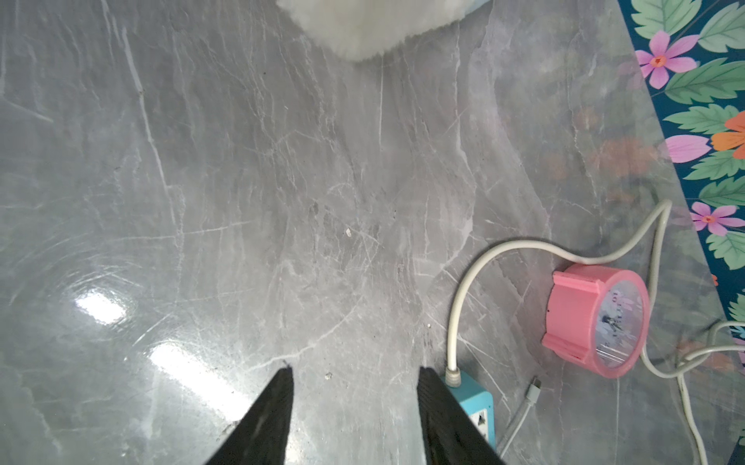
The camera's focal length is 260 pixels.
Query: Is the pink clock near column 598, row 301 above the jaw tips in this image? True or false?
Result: True.
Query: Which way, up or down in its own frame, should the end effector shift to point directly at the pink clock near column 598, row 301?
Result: Down.
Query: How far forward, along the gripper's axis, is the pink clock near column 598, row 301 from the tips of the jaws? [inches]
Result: 5.1 in.
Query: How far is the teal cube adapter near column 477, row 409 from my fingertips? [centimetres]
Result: 4.0 cm.
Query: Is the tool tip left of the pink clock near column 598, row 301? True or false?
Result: True.
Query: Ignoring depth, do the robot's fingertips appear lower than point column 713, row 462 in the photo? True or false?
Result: False.
